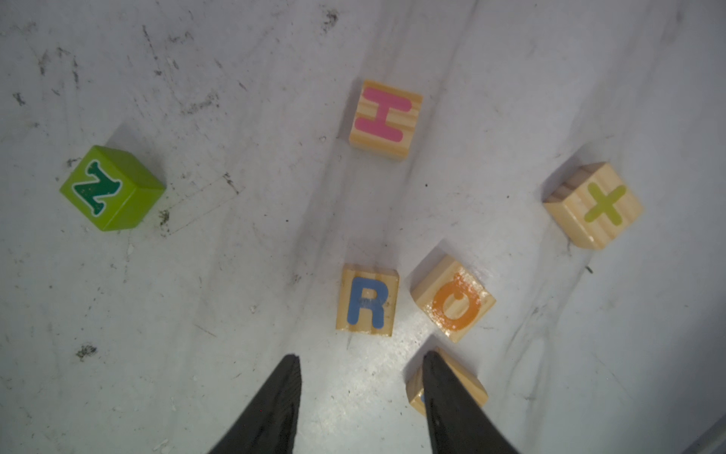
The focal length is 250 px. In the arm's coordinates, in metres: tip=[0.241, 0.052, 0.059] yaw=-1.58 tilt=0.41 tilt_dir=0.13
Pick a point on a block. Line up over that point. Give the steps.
Block: at (112, 188)
Where the gripper would land: (364, 325)
Error right in the image ≈ -0.125 m
Error up in the image ≈ 0.064 m
Image right, in the arm's axes = (cos(yaw), sin(yaw)) = (cos(-1.58), sin(-1.58)) = (-0.009, -1.000)
Image up, in the arm's axes = (-sin(yaw), cos(yaw)) = (1.000, -0.009)
Move = error right × image right + error up × image up = -0.125 × (-0.009, -1.000) + 0.064 × (1.000, -0.009) = (0.065, 0.124) m
Goal = tip + move = (0.241, 0.052) + (0.065, 0.124) = (0.306, 0.176) m
Length of the move = √(0.065² + 0.124²) = 0.140 m
Lined up before moving (within 0.02 m)? 0.140 ≥ 0.02, so no
